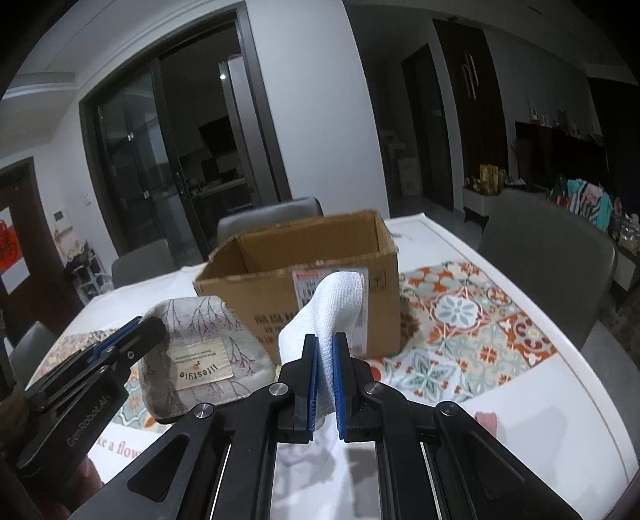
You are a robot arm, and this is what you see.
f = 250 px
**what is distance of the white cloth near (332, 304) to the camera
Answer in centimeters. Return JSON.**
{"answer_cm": 12.6}

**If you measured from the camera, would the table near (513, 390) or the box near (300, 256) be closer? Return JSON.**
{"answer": "table"}

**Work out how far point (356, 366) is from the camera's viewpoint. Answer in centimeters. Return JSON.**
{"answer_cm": 9.0}

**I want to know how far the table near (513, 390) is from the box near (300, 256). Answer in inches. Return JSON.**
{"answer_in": 14.1}

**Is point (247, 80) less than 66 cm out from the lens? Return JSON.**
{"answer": false}

